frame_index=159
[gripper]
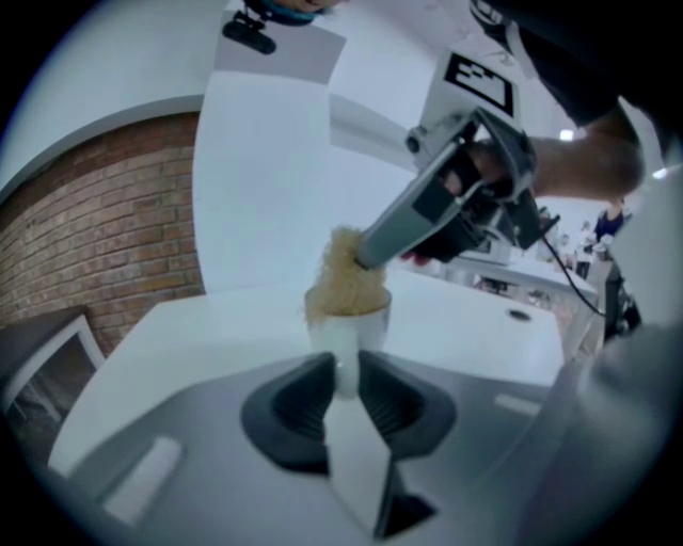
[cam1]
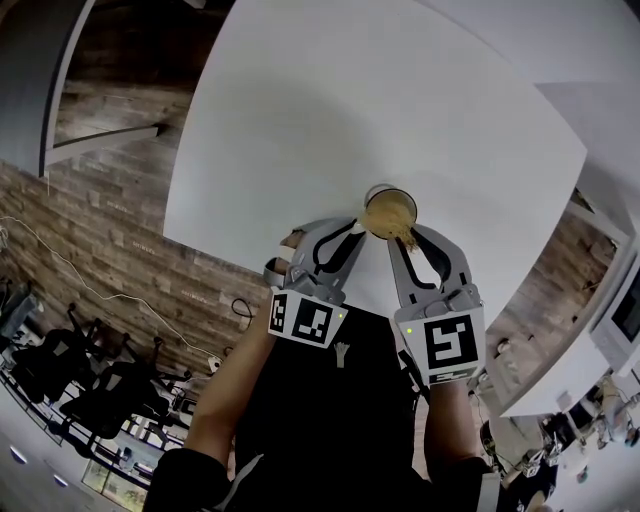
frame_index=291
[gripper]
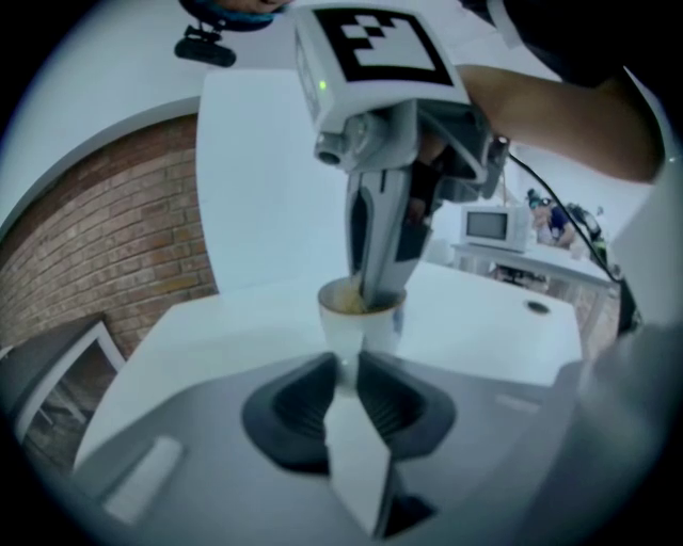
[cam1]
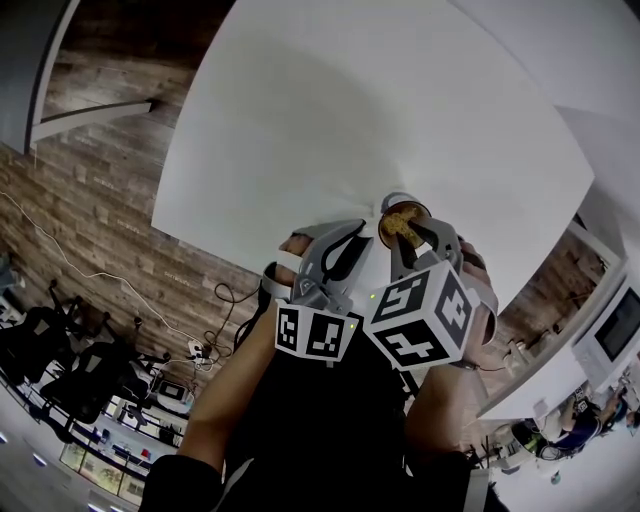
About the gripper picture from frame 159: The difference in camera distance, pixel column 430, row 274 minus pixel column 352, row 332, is 1.12 metres.
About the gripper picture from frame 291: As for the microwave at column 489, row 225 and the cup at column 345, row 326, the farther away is the microwave.
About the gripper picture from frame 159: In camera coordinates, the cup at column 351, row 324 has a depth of 0.11 metres.
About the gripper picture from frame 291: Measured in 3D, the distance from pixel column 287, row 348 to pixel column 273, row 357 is 0.02 metres.
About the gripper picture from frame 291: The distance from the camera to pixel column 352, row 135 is 0.09 metres.
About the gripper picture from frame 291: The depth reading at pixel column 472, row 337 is 0.18 metres.
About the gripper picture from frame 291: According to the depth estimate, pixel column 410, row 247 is 0.10 metres from the camera.
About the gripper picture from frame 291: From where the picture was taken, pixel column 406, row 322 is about 0.24 metres away.
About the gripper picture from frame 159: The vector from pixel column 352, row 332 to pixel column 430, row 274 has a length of 1.33 metres.
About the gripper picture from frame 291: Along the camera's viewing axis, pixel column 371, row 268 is 0.12 metres out.
